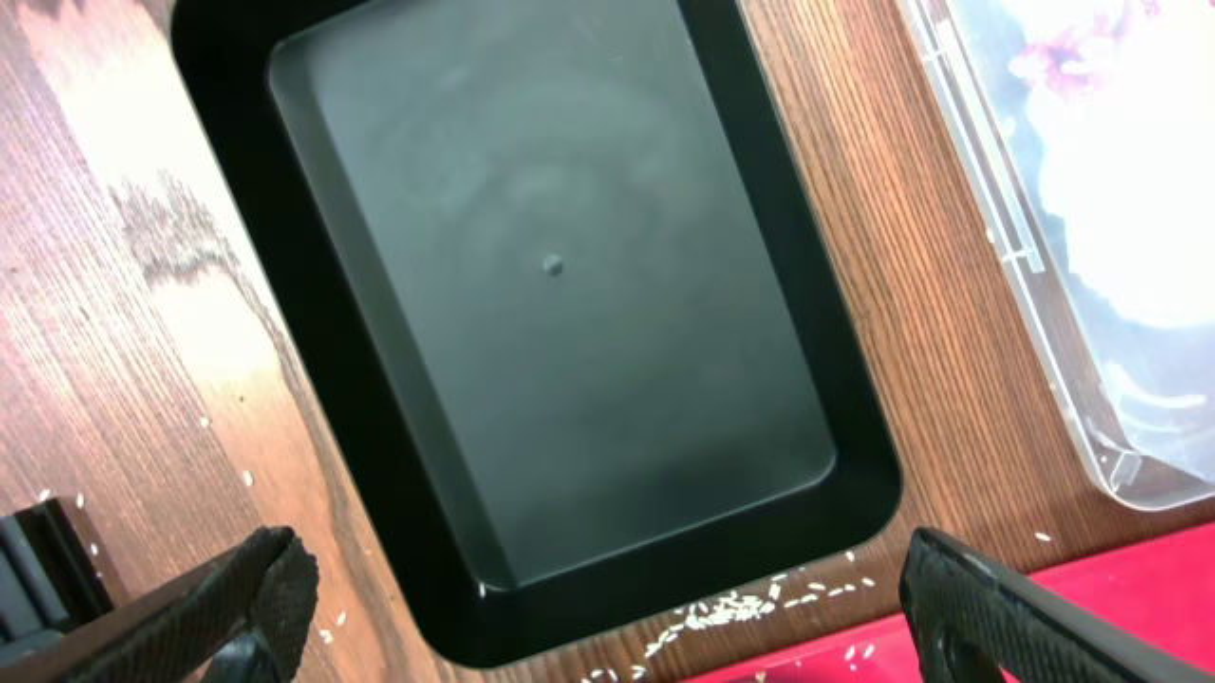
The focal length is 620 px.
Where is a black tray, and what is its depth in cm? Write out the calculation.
Pixel: (507, 164)
Edges: (300, 351), (797, 173)
Size in the image = sqrt((797 - 300)**2 + (351 - 173)**2) = 528 px
Physical size ~ 19.2 cm
Distance = focal length * physical size / size in the image = 620 * 19.2 / 528 = 22.5 cm
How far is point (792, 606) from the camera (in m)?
0.266
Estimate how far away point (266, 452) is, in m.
0.269
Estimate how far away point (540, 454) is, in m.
0.263
